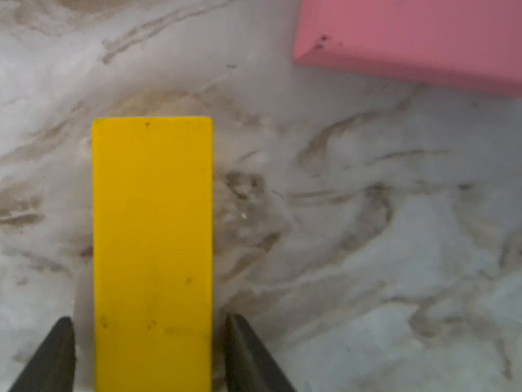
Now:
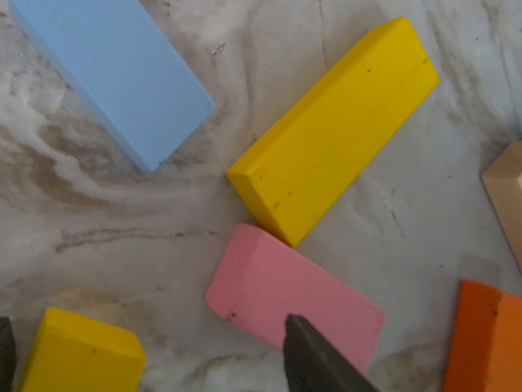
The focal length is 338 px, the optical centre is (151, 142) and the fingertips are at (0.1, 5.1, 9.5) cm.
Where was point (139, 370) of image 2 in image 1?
[209, 137]
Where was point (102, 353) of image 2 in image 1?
[156, 123]
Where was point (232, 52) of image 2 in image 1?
out of view
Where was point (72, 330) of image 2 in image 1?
[124, 119]
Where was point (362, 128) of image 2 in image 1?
out of view
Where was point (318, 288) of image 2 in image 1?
out of view
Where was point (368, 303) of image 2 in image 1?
out of view
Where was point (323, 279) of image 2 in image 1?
out of view
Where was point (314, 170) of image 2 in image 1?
out of view
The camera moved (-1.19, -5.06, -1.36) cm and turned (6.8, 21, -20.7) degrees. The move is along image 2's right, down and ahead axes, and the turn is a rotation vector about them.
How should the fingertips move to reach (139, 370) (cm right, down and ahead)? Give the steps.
Same point in image 1: (209, 137)
Lens distortion: small
Corrected for the turn = (209, 137) rotated by (-6.8, -21, 20.7) degrees = (77, 175)
Parallax in y = 175 - 370 = -195 px
Pixels from centre = 175 - 142 = 33 px
Depth = (focal length × move down - pixels from centre × move ahead) / parallax = (338 × (-5.06) - 33 × (-1.36)) / (-195) = (-1710.28 - (-44.88)) / (-195) = -1665.4 / (-195) = 8.5 cm
Right of the camera ≈ -0.3 cm
Down from the camera ≈ 5.4 cm
Offset = (right, down, depth) - fingertips = (-0.3, 5.4, 8.5) - (0.1, 5.1, 9.5) = (-0.4, 0.3, -1.0) cm
If I closed now, would that point be between the fingertips? yes
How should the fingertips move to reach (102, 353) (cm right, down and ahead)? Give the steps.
Same point in image 1: (156, 123)
Lens distortion: small
Corrected for the turn = (156, 123) rotated by (-6.8, -21, 20.7) degrees = (29, 143)
Parallax in y = 143 - 353 = -210 px
Pixels from centre = 143 - 142 = 1 px
Depth = (focal length × move down - pixels from centre × move ahead) / parallax = (338 × (-5.06) - 1 × (-1.36)) / (-210) = (-1710.28 - (-1.36)) / (-210) = -1708.92 / (-210) = 8.1 cm
Right of the camera ≈ -1.2 cm
Down from the camera ≈ 4.7 cm
Offset = (right, down, depth) - fingertips = (-1.2, 4.7, 8.1) - (0.1, 5.1, 9.5) = (-1.3, -0.4, -1.4) cm
If I closed now, would that point be between the fingertips? yes
